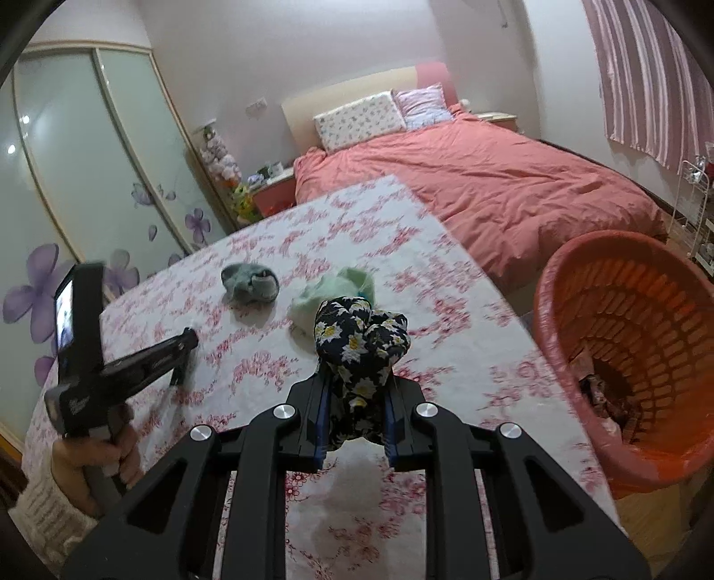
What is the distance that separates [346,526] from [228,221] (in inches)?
104.65

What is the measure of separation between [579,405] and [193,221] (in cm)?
225.1

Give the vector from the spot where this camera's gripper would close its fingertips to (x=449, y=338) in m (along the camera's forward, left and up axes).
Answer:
(0.066, -0.067, 0.001)

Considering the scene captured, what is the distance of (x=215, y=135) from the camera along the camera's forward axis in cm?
179.5

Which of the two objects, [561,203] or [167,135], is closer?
[561,203]

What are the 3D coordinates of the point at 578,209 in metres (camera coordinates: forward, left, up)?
(0.614, -0.670, 0.247)

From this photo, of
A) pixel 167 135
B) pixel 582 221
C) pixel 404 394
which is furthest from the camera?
pixel 167 135

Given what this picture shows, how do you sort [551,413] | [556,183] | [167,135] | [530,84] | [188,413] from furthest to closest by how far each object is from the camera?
[530,84]
[167,135]
[556,183]
[188,413]
[551,413]

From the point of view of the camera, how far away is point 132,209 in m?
1.166

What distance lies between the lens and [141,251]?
3.931ft

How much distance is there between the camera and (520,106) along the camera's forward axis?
204.4cm

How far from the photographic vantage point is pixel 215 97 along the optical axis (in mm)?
1693

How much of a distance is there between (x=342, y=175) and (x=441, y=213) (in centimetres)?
80.7

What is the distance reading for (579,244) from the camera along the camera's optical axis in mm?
225

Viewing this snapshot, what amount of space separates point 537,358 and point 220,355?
0.283 m

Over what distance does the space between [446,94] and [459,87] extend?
25.3 centimetres

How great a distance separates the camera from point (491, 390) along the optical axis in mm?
155

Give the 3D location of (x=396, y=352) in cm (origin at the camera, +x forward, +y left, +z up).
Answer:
(9.9, -1.4, -2.2)

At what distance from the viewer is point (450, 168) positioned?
1.113 metres

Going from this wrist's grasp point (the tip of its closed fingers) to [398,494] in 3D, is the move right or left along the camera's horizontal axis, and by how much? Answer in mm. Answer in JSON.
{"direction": "right", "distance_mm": 22}

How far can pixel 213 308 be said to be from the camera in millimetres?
323

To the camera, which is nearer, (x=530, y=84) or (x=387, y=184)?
(x=387, y=184)

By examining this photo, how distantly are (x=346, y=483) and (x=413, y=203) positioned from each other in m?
0.343

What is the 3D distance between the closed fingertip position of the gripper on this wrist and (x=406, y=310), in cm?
10.9

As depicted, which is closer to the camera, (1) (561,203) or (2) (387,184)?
(2) (387,184)

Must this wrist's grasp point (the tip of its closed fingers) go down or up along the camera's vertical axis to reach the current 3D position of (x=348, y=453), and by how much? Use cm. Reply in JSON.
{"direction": "down", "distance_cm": 6.7}

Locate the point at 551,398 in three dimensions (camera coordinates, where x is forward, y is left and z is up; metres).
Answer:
(0.133, -0.123, -0.068)
